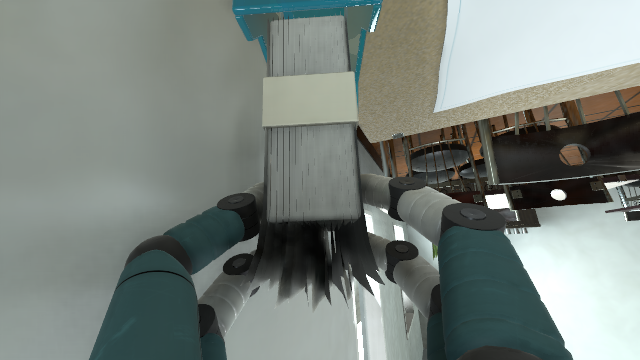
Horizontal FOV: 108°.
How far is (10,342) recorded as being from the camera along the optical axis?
0.256ft

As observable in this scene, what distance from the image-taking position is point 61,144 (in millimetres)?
97

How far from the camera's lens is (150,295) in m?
0.053

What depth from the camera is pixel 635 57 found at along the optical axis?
0.313 m

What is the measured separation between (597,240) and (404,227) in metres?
2.591

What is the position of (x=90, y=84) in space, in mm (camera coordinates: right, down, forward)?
(-106, -44, 109)

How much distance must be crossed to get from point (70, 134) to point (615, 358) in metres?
5.432

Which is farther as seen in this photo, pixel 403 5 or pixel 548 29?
pixel 548 29

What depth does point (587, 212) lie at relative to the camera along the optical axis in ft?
11.342

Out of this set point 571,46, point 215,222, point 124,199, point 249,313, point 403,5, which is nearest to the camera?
point 215,222

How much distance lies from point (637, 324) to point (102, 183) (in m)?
5.433

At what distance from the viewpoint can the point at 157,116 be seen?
0.135m

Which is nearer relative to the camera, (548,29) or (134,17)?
(134,17)

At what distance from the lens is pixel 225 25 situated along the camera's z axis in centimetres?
19.9

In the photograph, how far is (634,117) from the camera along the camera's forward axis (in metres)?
0.506

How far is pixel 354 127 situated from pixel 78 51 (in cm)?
12.9

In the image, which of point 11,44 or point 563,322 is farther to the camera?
point 563,322

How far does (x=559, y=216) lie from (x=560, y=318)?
57.06 inches

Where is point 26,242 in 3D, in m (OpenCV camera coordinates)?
(-0.106, 0.022, 0.084)

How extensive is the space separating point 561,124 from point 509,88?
8.685ft

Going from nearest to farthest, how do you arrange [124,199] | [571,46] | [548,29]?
1. [124,199]
2. [548,29]
3. [571,46]

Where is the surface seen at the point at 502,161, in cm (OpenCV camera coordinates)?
(45.3, -4.6, 58.3)

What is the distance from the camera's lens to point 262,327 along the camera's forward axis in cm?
18.5
